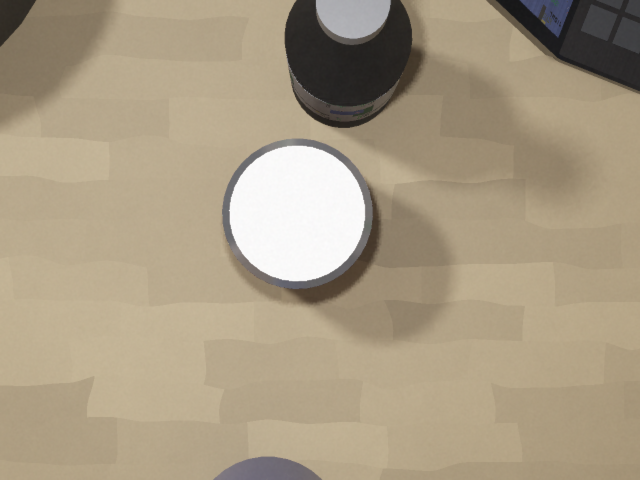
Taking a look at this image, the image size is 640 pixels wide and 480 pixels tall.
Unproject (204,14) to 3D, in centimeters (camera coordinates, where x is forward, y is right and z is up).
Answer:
(78.6, -6.6, 12.8)

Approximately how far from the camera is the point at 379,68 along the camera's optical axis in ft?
2.05

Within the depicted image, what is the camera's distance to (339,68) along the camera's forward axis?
2.025ft

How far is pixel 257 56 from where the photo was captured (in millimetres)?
786

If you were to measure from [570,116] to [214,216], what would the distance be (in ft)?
0.69

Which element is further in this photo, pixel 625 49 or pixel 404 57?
pixel 625 49

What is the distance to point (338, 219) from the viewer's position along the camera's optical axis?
26.57 inches

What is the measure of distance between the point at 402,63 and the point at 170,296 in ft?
0.72

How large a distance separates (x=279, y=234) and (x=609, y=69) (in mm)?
227

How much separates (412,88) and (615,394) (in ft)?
0.68

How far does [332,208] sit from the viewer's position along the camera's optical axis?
2.214ft

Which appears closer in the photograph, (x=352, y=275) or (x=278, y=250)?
(x=278, y=250)

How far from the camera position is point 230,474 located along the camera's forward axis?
2.449 feet

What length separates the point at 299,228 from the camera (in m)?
0.68

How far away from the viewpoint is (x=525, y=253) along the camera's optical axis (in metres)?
0.79

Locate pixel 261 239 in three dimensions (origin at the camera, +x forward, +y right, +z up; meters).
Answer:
(0.675, -0.029, 0.000)

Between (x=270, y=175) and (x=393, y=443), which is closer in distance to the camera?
(x=270, y=175)

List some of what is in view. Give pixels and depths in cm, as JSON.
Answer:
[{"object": "can", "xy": [297, 213], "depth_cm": 67.5}]
